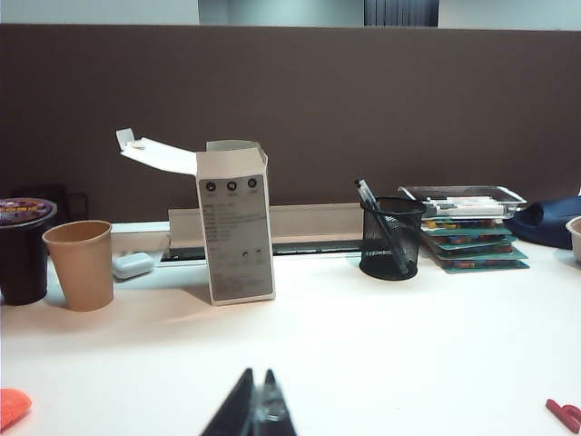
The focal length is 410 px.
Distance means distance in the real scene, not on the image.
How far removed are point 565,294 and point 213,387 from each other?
44.8 cm

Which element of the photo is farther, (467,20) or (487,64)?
(467,20)

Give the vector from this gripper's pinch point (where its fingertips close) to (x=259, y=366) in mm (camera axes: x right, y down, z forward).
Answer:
(-28, 104, 303)

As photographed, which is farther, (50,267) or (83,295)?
(50,267)

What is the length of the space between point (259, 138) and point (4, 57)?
1.316ft

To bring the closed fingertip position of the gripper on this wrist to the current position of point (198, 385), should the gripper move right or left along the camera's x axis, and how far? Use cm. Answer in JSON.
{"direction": "left", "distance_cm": 8.1}

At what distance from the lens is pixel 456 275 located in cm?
57.7

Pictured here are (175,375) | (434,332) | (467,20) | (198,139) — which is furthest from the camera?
(467,20)

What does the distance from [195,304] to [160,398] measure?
157mm

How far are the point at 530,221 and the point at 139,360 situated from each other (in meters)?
0.65

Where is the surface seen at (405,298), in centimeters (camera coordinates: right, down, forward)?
(13.5, 10.0, 51.9)

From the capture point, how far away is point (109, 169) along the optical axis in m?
0.70

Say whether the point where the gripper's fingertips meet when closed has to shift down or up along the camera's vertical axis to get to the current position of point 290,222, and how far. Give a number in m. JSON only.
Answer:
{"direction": "up", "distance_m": 0.033}

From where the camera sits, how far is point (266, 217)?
1.576 ft

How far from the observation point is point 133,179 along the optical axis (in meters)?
0.71

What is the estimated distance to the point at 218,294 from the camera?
0.50 metres

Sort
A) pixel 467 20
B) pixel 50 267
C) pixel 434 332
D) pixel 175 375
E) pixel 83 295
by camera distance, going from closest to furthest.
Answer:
pixel 175 375 < pixel 434 332 < pixel 83 295 < pixel 50 267 < pixel 467 20

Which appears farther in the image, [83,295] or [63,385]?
[83,295]

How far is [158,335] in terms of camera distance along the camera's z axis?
1.464 ft

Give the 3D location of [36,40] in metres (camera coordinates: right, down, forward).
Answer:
(-0.392, -0.268, 0.619)

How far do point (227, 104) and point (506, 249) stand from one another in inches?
19.42

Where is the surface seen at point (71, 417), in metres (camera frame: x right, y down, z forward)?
(-0.186, 0.162, 0.338)

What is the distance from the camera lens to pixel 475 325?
0.46 meters

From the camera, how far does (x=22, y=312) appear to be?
492 mm

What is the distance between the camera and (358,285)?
55.2 centimetres

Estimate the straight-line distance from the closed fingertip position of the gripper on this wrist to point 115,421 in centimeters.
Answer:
30.4

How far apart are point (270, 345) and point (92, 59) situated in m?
0.52
